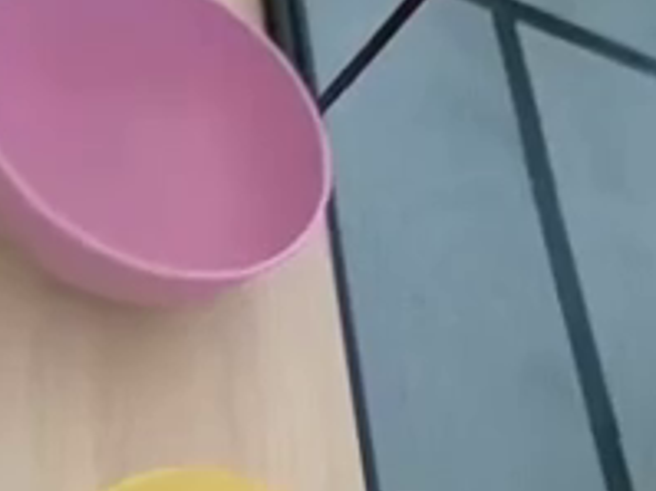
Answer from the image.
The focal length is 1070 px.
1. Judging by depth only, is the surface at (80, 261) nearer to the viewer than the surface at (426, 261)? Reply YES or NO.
YES
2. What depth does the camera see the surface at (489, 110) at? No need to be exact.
Estimated at 7 ft.
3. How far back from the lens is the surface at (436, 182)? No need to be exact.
Roughly 7 ft from the viewpoint.
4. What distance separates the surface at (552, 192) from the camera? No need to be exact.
It's about 7 ft away.
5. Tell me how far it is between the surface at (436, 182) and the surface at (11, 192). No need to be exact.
About 5 ft apart.
